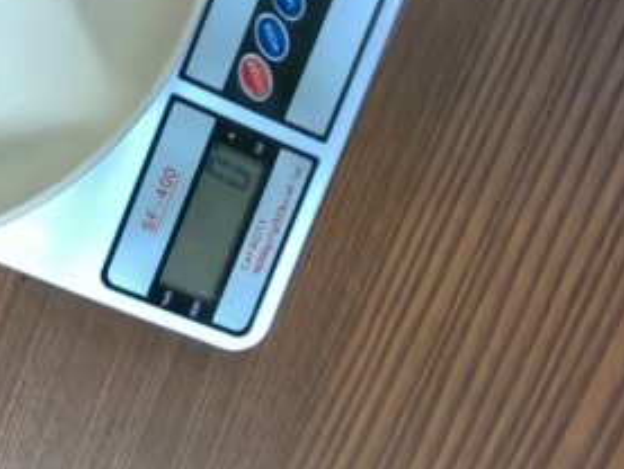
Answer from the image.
- the surface at (5, 10) depth from viewpoint: 23.0 centimetres
- distance from camera to the surface at (149, 328): 26.5 centimetres
- the surface at (528, 195) depth: 29.2 centimetres
- lens-to-surface at (411, 57) distance: 28.2 centimetres
